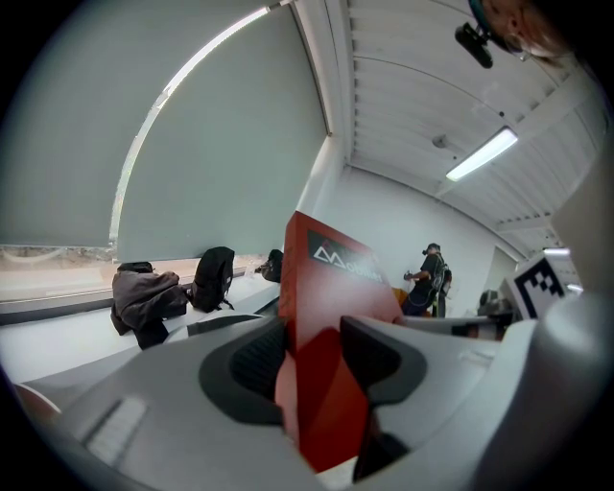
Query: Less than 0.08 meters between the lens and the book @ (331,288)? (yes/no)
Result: No.
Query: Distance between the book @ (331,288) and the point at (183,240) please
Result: About 0.88 meters, straight-line.
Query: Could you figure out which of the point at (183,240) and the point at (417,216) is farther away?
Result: The point at (417,216) sits farther back.
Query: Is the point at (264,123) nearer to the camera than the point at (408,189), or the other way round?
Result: The point at (264,123) is closer to the camera.
